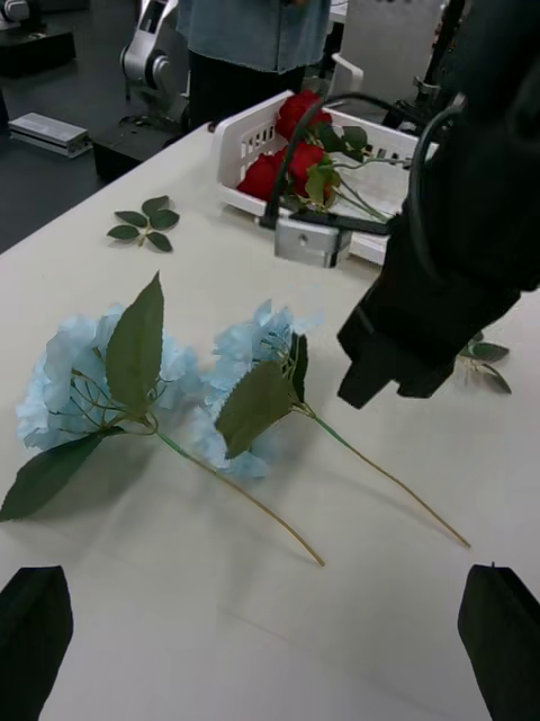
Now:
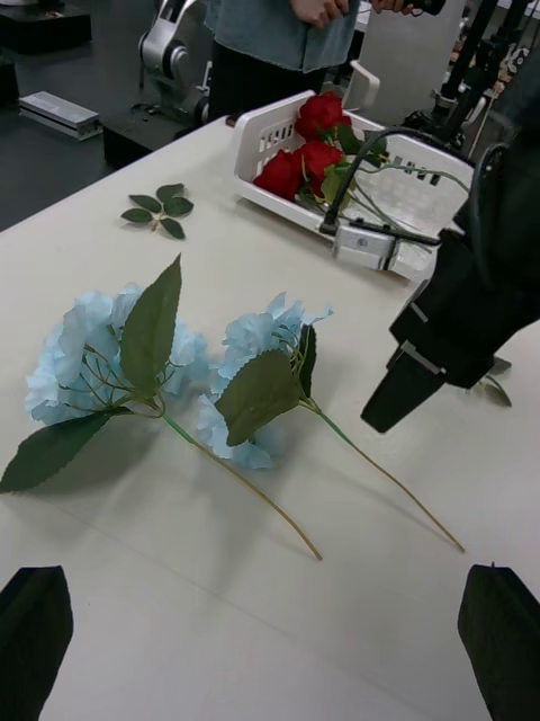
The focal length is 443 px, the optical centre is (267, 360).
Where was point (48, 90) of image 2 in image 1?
[37, 111]
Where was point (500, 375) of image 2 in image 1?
[497, 362]
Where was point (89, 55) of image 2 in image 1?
[74, 72]
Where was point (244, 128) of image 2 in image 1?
[223, 135]
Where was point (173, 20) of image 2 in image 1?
[152, 31]
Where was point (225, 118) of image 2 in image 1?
[207, 125]
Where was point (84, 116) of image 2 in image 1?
[74, 133]
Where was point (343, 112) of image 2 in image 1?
[323, 109]
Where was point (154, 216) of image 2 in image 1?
[141, 231]
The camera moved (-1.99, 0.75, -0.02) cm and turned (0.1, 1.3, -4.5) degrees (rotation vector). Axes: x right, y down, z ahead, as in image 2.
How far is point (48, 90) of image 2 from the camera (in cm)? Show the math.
In image 1: (37, 111)
Lens distortion: small
Without the rotation = (37, 111) rotated by (-0.1, -1.3, 4.5) degrees = (45, 91)
Disparity in x = 45 - 48 = -3 px, too small to triangulate
Depth ≈ 274.8 cm
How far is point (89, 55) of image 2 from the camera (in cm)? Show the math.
In image 1: (74, 72)
Lens distortion: small
Without the rotation = (74, 72) rotated by (-0.1, -1.3, 4.5) degrees = (86, 56)
Disparity in x = 86 - 89 = -3 px, too small to triangulate
Depth ≈ 330.7 cm
